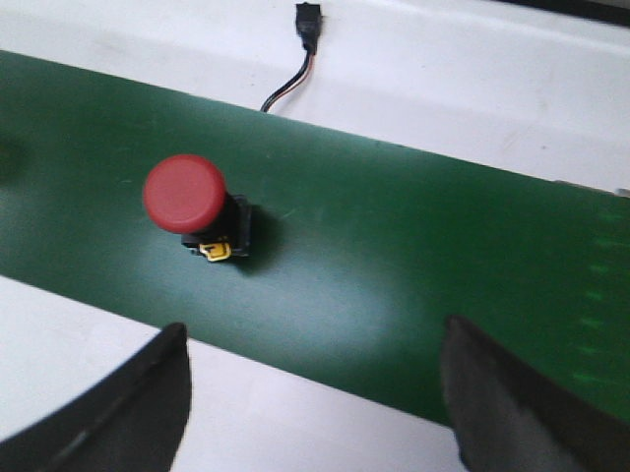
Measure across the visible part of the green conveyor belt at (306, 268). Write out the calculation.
Physical size ≈ 14.3 cm
Edges: (283, 369), (339, 133)
Size in the image = √((339 − 283)² + (369 − 133)²) = 243 px
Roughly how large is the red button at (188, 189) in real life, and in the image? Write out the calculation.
Physical size ≈ 3.5 cm
Edges: (155, 222), (213, 165)
Size in the image = √((213 − 155)² + (222 − 165)²) = 81 px
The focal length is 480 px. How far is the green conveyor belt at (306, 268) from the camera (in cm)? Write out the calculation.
Depth = focal length × physical size ÷ size in the image = 480 × 14.3 ÷ 243 = 28.2 cm
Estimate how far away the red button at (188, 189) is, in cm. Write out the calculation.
Depth = focal length × physical size ÷ size in the image = 480 × 3.5 ÷ 81 = 20.7 cm
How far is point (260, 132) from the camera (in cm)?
30.4
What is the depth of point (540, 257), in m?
0.268
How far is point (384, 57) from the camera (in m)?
0.389
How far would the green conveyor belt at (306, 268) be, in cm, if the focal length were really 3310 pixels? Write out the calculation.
Depth = focal length × physical size ÷ size in the image = 3310 × 14.3 ÷ 243 = 194.8 cm
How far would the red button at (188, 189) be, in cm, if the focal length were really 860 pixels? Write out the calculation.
Depth = focal length × physical size ÷ size in the image = 860 × 3.5 ÷ 81 = 37.2 cm
